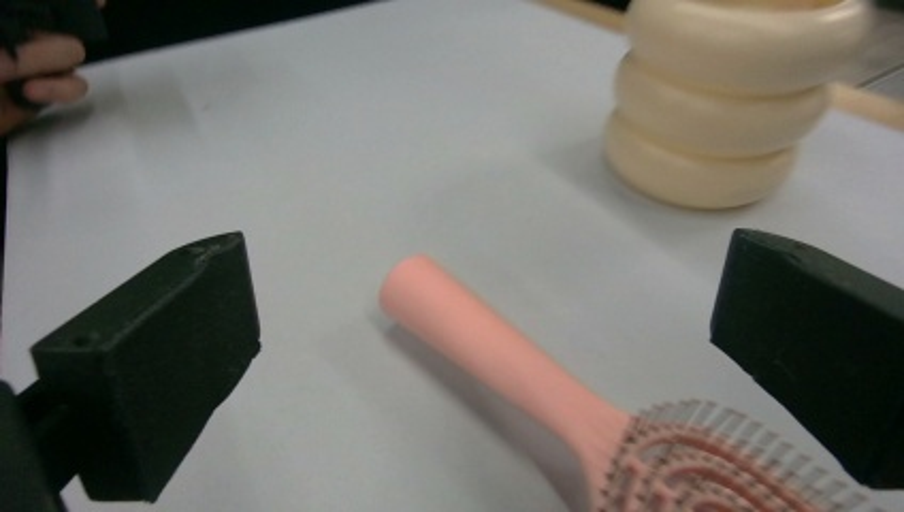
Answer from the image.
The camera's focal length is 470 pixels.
Two claims: the pink handle is to the left of the hairbrush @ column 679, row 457, or the pink handle is to the right of the hairbrush, from the camera's view. Which direction appears in the true claim: left or right?
Answer: Left.
To push the pink handle away from the hairbrush, should I put my hand on the left or right side of the pink handle, as seen from the camera?
Answer: Right.
